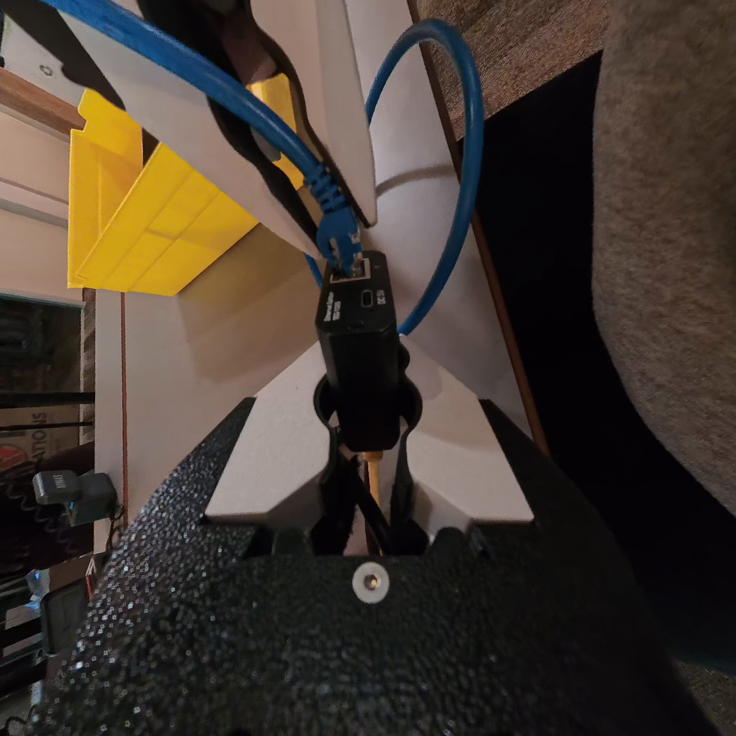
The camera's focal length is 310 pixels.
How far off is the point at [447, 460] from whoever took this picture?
It's 3.0 inches away.

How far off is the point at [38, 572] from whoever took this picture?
It's 110.7 inches away.

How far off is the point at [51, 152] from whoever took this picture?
It's 139.4 inches away.

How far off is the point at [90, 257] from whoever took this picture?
It's 11.6 inches away.

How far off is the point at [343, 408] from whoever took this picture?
It's 3.7 inches away.

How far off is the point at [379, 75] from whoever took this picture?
It's 7.1 inches away.

